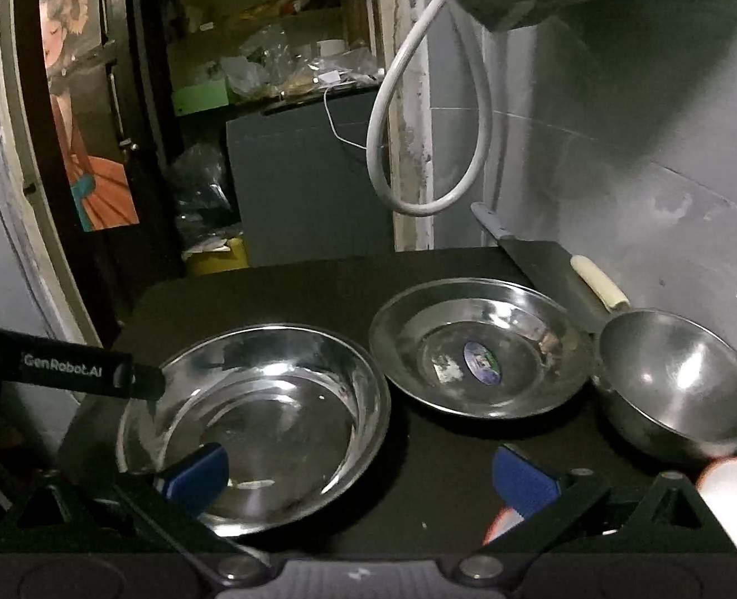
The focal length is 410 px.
1. what depth is the steel plate @ (478, 345) at
I need it in centimetres. Return JSON.
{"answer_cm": 30.2}
2. Estimate the distance from the camera to the black bar @ (77, 374). I need it in centimetres. Return JSON.
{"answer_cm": 15.4}
3. Depth to point (370, 524), please. I need it in centimetres. Return JSON.
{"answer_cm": 18.5}
4. Find the depth of point (648, 265). I need it in centimetres. Return JSON.
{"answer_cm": 29.3}
5. How much farther away does point (359, 33) sit than point (173, 393) (centimetres)? Return JSON.
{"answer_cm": 125.7}
6. Range to point (478, 594) (centimetres)? Return JSON.
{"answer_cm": 4.4}
7. Checking: how far is point (15, 226) from my camera right now (centimetres)? Return JSON.
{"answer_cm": 58.3}
8. For this image, determine the depth of point (615, 85). I need it in centimetres. Return JSON.
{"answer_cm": 28.9}
